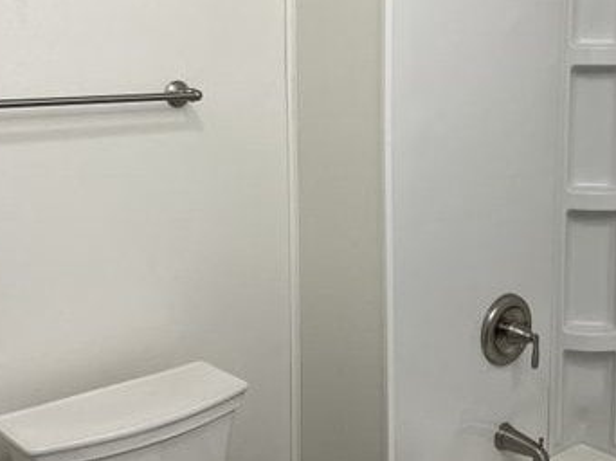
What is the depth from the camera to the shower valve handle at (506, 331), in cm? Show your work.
Edges: (509, 293), (509, 367)
Actual span across the line of sight ≈ 17.6 cm
Span in pixels = 367 − 293 = 74 px
Focal length ≈ 970 px
Distance = focal length × actual span / span in pixels = 970 × 17.6 / 74 = 230.7 cm
